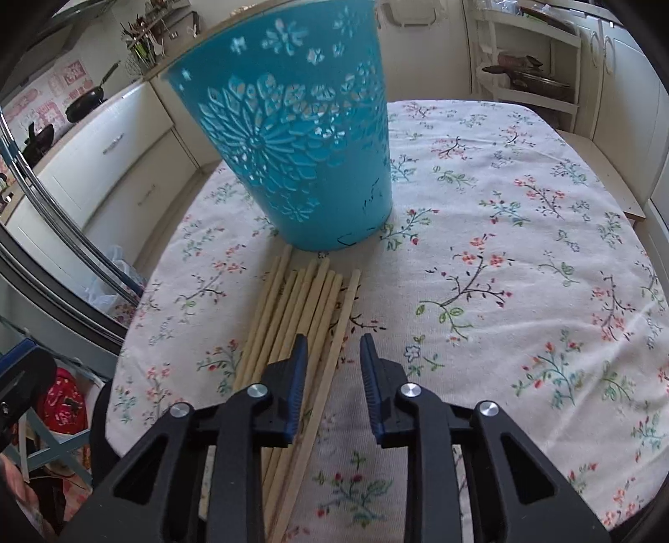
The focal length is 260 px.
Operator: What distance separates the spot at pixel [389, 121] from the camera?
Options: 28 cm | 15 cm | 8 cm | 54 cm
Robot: 28 cm
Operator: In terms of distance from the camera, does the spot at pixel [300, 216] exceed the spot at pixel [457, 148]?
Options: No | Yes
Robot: No
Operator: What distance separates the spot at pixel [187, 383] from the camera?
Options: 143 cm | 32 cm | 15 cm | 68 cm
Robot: 15 cm
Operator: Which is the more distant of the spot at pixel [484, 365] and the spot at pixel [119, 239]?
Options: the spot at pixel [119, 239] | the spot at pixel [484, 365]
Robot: the spot at pixel [119, 239]
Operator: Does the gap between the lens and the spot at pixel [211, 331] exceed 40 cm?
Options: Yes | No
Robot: No
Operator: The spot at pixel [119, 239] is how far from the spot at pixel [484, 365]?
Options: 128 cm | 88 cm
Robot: 128 cm
